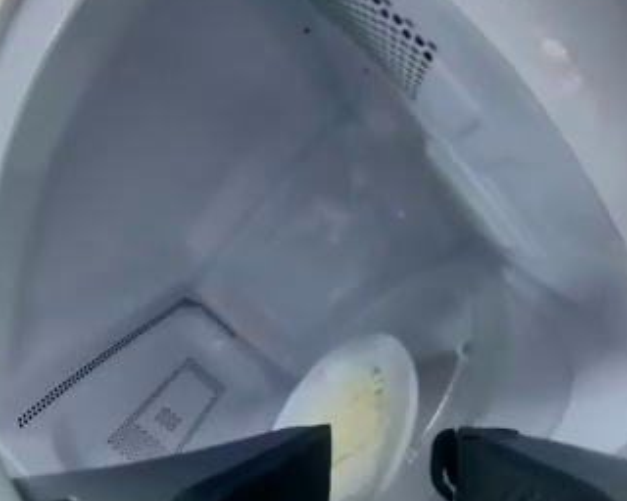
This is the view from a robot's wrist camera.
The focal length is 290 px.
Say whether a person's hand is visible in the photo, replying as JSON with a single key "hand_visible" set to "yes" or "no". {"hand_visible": "no"}
Q: distance between the microwave at pixel <588, 118> and the point at <410, 188>? Tell me briefly. 25.8 cm or so.
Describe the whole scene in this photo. The view looks into a pale, box-like interior with patterns of small dark holes on its walls, resembling the inside of a microwave. An oval-looking white dish with a yellowish middle sits near the bottom, on what seems to be a clear, shiny surface. Dark gripper fingers reach in from the bottom edge.
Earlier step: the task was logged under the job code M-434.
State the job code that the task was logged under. The task was logged under job code M-434.
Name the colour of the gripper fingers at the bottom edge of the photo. The gripper fingers are black.
From where this photo was taken, how far away is the point at <482, 124>? Answer in a sentence. That's 6.0 cm.
